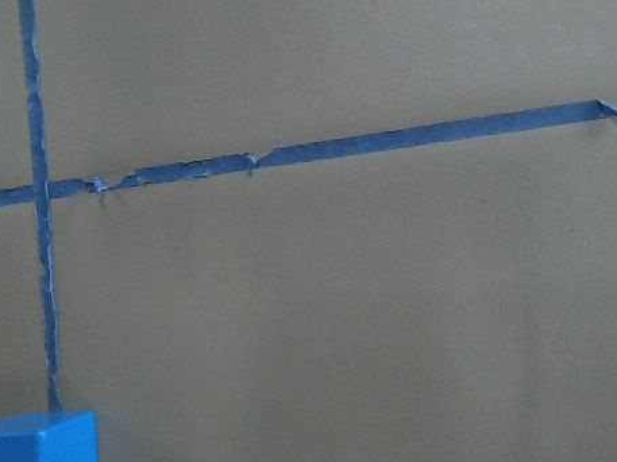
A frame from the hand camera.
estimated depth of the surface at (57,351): 35.8 cm
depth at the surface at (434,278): 31.7 cm
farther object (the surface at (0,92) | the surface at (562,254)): The surface at (0,92)
